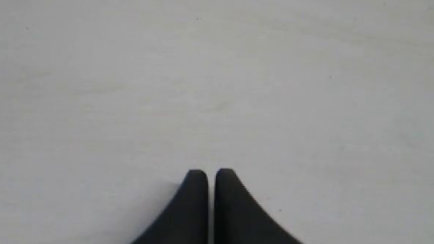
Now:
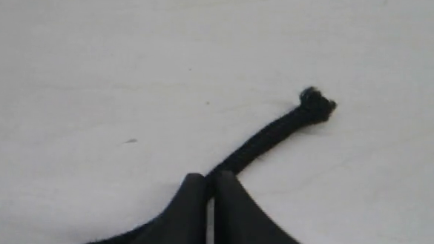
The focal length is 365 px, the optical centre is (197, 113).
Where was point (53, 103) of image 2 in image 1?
out of view
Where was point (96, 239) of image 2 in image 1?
out of view
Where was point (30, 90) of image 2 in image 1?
out of view
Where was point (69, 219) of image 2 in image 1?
out of view
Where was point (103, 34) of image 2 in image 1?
out of view
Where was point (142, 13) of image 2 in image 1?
out of view
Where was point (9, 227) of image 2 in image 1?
out of view
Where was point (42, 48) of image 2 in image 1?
out of view
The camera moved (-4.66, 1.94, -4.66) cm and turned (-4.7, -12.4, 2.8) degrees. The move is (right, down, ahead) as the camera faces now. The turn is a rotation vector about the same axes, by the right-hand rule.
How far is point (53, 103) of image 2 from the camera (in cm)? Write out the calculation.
In image 1: out of view, so can't triangulate
Estimated depth ≈ 14.8 cm
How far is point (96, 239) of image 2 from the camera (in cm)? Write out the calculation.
In image 1: out of view, so can't triangulate
Estimated depth ≈ 13.2 cm
